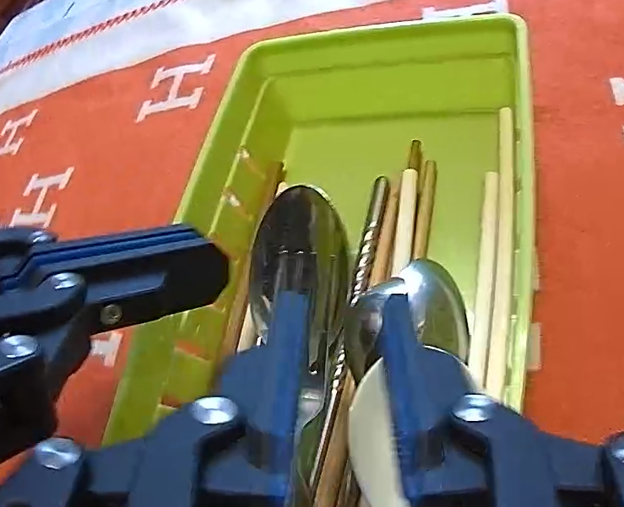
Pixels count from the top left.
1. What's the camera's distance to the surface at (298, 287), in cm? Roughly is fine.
17cm
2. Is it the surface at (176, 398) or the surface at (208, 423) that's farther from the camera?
The surface at (176, 398)
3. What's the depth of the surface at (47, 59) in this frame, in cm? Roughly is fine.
41cm
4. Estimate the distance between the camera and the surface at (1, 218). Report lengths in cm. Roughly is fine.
31cm
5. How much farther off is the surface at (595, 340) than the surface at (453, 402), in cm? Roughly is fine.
7cm
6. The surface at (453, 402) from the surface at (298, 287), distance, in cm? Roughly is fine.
9cm
